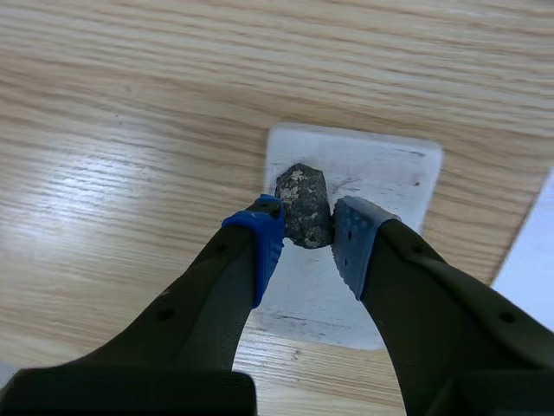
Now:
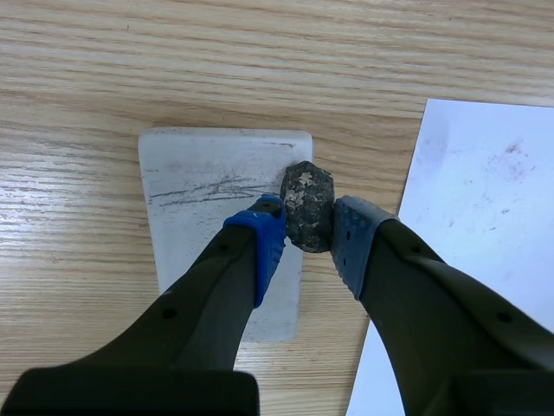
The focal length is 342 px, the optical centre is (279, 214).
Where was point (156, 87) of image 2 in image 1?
[292, 83]
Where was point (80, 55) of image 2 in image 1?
[228, 48]
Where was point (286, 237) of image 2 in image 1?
on the gripper
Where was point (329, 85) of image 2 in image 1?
[468, 96]
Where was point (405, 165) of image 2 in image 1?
[534, 187]
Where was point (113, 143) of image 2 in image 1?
[240, 134]
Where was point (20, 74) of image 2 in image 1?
[172, 63]
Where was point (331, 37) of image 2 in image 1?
[482, 46]
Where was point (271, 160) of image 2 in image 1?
[397, 167]
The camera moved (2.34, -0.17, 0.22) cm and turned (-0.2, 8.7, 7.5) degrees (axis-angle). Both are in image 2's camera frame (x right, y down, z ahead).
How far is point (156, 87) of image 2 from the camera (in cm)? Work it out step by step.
In image 1: (292, 83)
Lens distortion: small
Corrected for the turn = (292, 83) rotated by (0.2, -8.7, -7.5) degrees = (222, 83)
Parallax in x = 222 - 156 = 66 px
Pixels from centre = 222 - 279 = -57 px
Depth = (focal length * move right - pixels from centre * move ahead) / parallax = (342 * 2.34 - (-57) * 0.22) / 66 = (800.28 - (-12.54)) / 66 = 812.82 / 66 = 12.3 cm
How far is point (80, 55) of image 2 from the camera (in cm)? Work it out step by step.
In image 1: (228, 48)
Lens distortion: small
Corrected for the turn = (228, 48) rotated by (0.2, -8.7, -7.5) degrees = (151, 52)
Parallax in x = 151 - 80 = 71 px
Pixels from centre = 151 - 279 = -128 px
Depth = (focal length * move right - pixels from centre * move ahead) / parallax = (342 * 2.34 - (-128) * 0.22) / 71 = (800.28 - (-28.16)) / 71 = 828.44 / 71 = 11.7 cm
